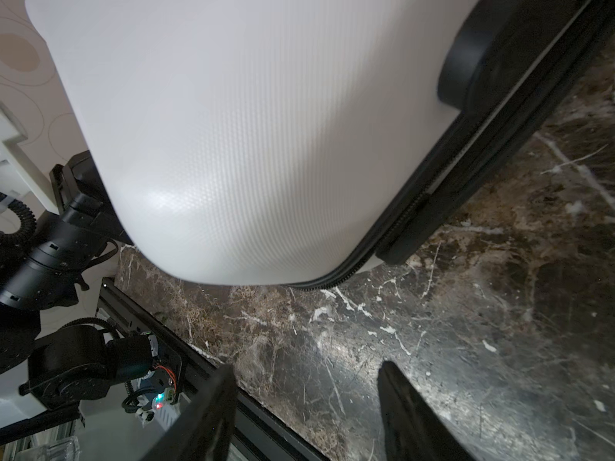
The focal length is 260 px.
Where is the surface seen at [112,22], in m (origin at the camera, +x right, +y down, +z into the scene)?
(-0.060, -0.060, 0.079)

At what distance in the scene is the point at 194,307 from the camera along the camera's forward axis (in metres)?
0.41

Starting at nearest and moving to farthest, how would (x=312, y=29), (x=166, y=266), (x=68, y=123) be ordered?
(x=312, y=29), (x=166, y=266), (x=68, y=123)

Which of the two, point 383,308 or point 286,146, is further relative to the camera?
point 383,308

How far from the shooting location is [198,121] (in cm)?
7.1

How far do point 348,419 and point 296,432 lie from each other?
0.07 metres

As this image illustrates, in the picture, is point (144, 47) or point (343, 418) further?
point (343, 418)

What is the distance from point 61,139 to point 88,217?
1.589ft

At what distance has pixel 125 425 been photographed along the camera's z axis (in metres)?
0.48

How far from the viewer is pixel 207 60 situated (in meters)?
0.07

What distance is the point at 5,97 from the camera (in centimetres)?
48.0

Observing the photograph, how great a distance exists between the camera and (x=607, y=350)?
0.517ft

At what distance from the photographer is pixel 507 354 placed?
18.4cm

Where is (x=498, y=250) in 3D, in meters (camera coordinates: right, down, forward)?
(0.143, 0.014, 0.194)

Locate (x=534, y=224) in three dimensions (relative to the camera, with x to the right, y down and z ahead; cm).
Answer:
(16.1, -0.4, 18.4)

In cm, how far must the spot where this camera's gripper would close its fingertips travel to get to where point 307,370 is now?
20.0

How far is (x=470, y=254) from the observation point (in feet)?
0.67

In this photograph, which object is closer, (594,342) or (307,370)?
(594,342)

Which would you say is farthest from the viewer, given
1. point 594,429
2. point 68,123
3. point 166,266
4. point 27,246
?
point 68,123

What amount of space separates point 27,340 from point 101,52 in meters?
0.32

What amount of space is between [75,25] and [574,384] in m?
0.30

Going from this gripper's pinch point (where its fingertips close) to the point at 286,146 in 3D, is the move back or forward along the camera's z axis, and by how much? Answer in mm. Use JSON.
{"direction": "back", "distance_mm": 25}

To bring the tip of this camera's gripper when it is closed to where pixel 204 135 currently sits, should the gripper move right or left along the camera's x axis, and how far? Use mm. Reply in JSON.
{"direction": "left", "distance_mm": 29}

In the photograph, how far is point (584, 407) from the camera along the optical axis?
0.525 ft

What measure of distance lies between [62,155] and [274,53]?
720 millimetres

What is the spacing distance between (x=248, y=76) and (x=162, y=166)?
0.120 feet

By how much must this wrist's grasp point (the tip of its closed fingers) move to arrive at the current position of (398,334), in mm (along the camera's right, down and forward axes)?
(79, 35, 131)
